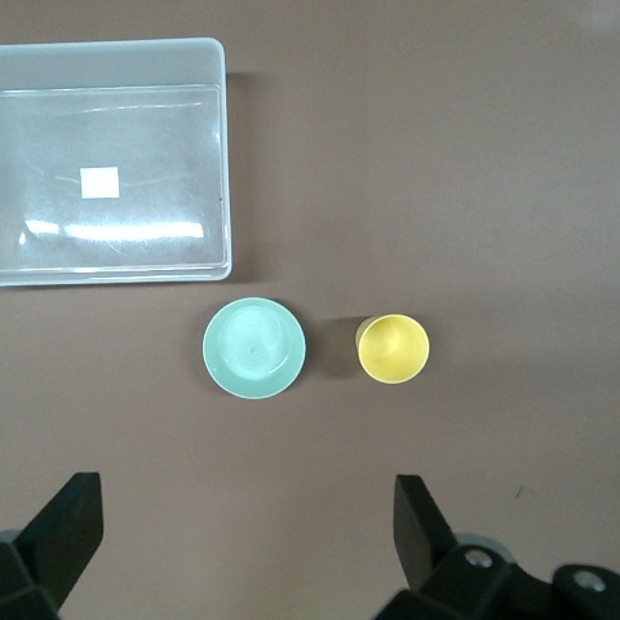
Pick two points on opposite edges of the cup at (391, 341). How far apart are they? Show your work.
Actual size ≈ 8.2 cm
Endpoints: (387, 315), (399, 382)
Size in pixels = √((399 − 387)² + (382 − 315)²) = 68 px
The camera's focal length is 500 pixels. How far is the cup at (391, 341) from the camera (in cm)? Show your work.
Depth = focal length × actual size / size in pixels = 500 × 8.2 / 68 = 60.3 cm
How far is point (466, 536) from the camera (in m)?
0.64
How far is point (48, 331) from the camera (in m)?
0.62
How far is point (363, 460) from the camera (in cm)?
64.6
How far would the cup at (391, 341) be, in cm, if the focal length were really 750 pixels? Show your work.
Depth = focal length × actual size / size in pixels = 750 × 8.2 / 68 = 90.4 cm
